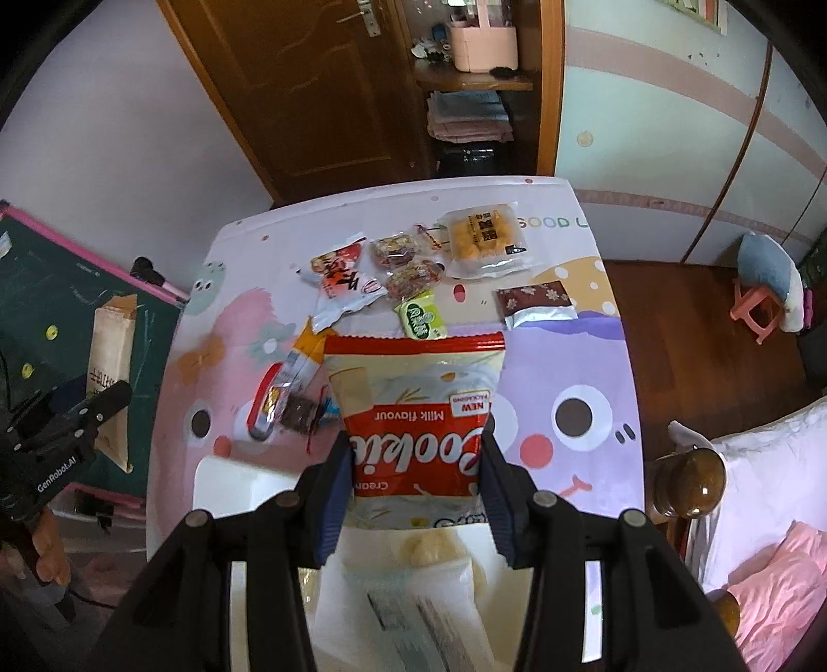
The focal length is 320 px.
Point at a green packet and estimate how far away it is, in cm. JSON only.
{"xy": [420, 318], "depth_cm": 33.3}
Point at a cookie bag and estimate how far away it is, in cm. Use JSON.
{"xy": [486, 239], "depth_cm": 32.5}
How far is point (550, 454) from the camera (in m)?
0.271
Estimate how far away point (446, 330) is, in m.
0.342
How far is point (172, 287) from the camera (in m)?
0.606
